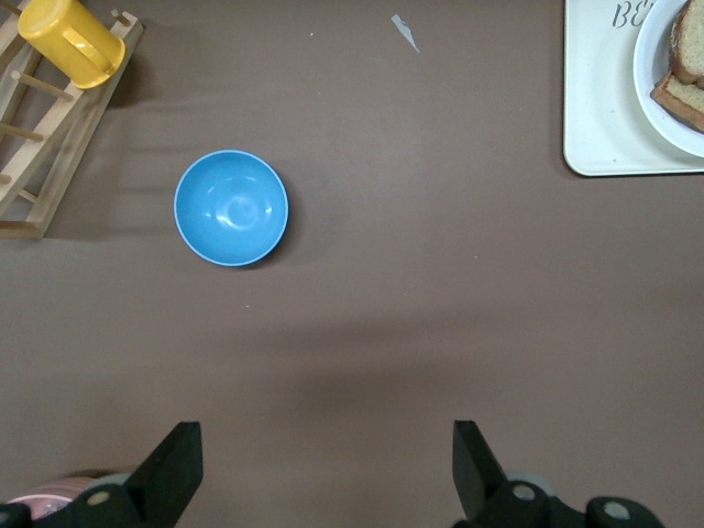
the yellow mug depth estimate:
17 inches
point x=549, y=385 distance from viewpoint:
22 inches
viewer distance to point x=371, y=349:
22 inches
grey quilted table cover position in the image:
No grey quilted table cover in this image
